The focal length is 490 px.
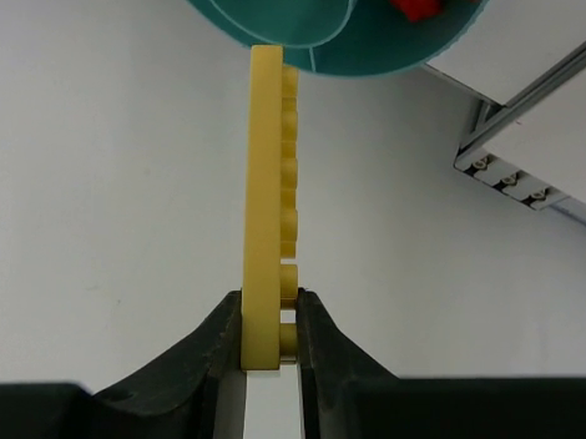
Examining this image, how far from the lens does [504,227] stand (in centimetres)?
43.1

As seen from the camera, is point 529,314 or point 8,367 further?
point 529,314

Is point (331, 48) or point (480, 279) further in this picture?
point (480, 279)

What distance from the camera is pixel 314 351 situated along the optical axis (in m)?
0.093

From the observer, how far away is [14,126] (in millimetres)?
354

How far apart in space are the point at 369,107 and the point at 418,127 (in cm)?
4.7

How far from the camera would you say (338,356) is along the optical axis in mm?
90

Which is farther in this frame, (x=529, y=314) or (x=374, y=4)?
(x=529, y=314)

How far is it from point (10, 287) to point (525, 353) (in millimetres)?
407

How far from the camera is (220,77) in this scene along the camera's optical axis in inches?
15.72

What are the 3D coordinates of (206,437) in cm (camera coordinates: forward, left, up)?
(6.8, 1.2, -3.1)

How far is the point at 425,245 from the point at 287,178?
30.1 centimetres

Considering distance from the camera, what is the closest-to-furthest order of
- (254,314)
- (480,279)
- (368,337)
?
(254,314) → (368,337) → (480,279)

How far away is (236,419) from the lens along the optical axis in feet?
0.338

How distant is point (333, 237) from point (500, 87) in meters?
0.162

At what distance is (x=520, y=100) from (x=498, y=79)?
2.5 centimetres

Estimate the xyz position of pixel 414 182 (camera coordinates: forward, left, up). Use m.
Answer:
(0.420, -0.104, 0.031)

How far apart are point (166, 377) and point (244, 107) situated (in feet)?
1.118

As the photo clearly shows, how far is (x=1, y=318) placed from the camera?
0.322m

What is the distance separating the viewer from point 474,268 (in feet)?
1.370

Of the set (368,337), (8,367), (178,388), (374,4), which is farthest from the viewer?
(368,337)

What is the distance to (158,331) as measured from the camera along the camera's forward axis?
345mm

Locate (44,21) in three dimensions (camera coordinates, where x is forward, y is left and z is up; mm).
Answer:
(375, 189, 150)
